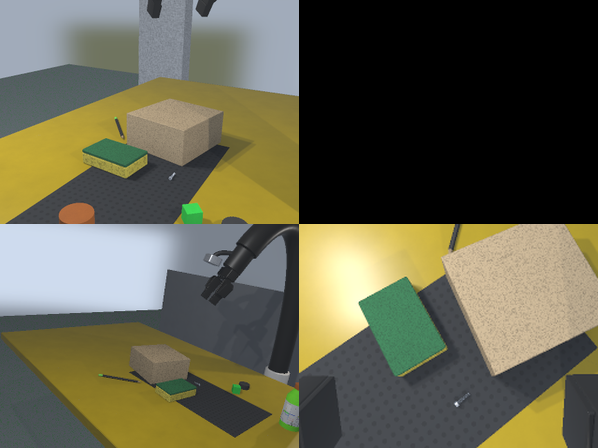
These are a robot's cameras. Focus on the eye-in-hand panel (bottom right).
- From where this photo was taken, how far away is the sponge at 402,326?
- about 367 mm
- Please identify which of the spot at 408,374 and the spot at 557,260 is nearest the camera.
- the spot at 557,260
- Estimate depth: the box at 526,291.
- about 313 mm
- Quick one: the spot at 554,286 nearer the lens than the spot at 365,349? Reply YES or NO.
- YES
